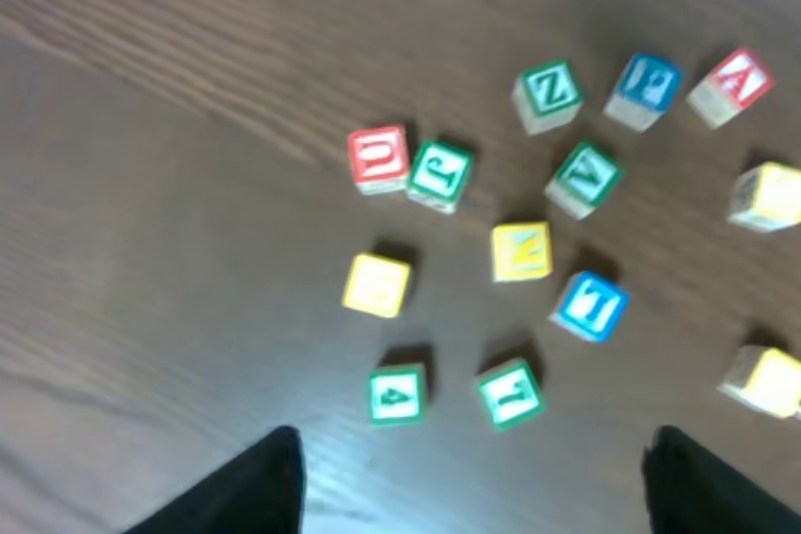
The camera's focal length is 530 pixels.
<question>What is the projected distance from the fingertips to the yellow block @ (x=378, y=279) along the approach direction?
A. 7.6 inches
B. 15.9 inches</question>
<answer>A</answer>
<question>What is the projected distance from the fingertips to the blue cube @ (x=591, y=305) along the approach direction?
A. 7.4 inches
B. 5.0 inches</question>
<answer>A</answer>
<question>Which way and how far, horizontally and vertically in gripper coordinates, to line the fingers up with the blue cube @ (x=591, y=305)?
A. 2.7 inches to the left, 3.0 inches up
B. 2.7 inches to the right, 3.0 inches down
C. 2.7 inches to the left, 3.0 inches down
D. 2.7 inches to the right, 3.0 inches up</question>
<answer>B</answer>
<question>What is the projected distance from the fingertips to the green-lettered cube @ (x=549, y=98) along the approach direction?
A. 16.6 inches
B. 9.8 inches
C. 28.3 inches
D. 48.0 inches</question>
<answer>B</answer>
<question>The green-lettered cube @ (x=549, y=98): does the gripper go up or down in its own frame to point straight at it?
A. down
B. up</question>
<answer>B</answer>
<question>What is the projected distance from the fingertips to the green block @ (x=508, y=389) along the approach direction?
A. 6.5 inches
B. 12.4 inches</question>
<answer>A</answer>
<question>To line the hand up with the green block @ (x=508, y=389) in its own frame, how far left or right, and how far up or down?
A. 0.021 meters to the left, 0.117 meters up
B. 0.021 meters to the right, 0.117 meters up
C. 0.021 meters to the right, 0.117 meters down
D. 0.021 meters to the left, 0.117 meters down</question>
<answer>C</answer>
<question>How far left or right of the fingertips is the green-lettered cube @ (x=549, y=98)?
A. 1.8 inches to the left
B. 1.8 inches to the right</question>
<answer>B</answer>
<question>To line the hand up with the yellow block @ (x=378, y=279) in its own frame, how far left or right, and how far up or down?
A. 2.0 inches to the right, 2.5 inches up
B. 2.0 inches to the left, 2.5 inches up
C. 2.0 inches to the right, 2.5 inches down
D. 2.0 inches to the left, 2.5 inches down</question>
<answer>D</answer>
